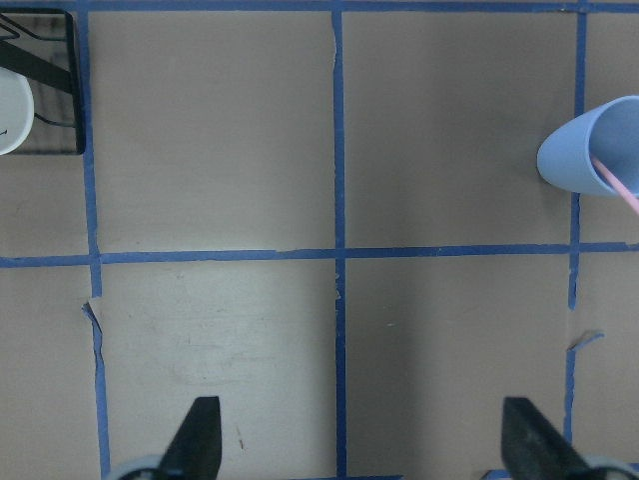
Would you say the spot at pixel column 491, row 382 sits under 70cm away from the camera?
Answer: Yes
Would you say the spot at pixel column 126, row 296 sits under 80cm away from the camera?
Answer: Yes
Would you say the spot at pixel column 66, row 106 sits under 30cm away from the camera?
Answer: No
